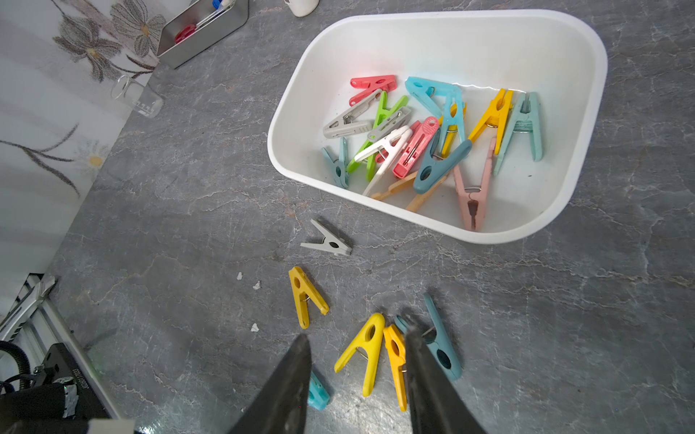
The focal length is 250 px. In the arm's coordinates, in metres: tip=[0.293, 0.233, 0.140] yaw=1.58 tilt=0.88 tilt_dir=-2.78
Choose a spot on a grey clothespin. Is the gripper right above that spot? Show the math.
Grey clothespin: pixel (329, 244)
Where the gripper would land: (411, 327)
Gap right in the picture ≈ -0.074 m
Gap up in the picture ≈ 0.070 m
Picture right, in the arm's axes = (cos(yaw), sin(yaw)) = (cos(1.58), sin(1.58)) = (-0.009, 1.000)
Picture up, in the arm's axes = (-sin(yaw), cos(yaw)) = (-1.000, -0.009)
Move = gap right × picture right + gap up × picture up = -0.074 × (-0.009, 1.000) + 0.070 × (-1.000, -0.009) = (-0.069, -0.075) m
Target = tip + move = (0.293, 0.233) + (-0.069, -0.075) = (0.224, 0.158) m
Length of the move = √((-0.069)² + (-0.075)²) = 0.102 m
Lined up (within 0.02 m)? 0.102 ≥ 0.02, so no
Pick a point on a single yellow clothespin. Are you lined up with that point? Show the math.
Single yellow clothespin: pixel (306, 297)
Where the gripper would land: (411, 327)
Gap right in the picture ≈ -0.105 m
Gap up in the picture ≈ 0.023 m
Picture right, in the arm's axes = (cos(yaw), sin(yaw)) = (cos(1.58), sin(1.58)) = (-0.009, 1.000)
Picture up, in the arm's axes = (-sin(yaw), cos(yaw)) = (-1.000, -0.009)
Move = gap right × picture right + gap up × picture up = -0.105 × (-0.009, 1.000) + 0.023 × (-1.000, -0.009) = (-0.022, -0.105) m
Target = tip + move = (0.293, 0.233) + (-0.022, -0.105) = (0.271, 0.128) m
Length of the move = √((-0.022)² + (-0.105)²) = 0.107 m
Lined up (within 0.02 m)? 0.107 ≥ 0.02, so no
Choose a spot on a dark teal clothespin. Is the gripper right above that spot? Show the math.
Dark teal clothespin: pixel (441, 345)
Where the gripper would land: (411, 327)
Gap right in the picture ≈ 0.023 m
Gap up in the picture ≈ -0.010 m
Picture right, in the arm's axes = (cos(yaw), sin(yaw)) = (cos(1.58), sin(1.58)) = (-0.009, 1.000)
Picture up, in the arm's axes = (-sin(yaw), cos(yaw)) = (-1.000, -0.009)
Move = gap right × picture right + gap up × picture up = 0.023 × (-0.009, 1.000) + (-0.010) × (-1.000, -0.009) = (0.010, 0.023) m
Target = tip + move = (0.293, 0.233) + (0.010, 0.023) = (0.303, 0.256) m
Length of the move = √(0.010² + 0.023²) = 0.025 m
Lined up (within 0.02 m)? 0.025 ≥ 0.02, so no
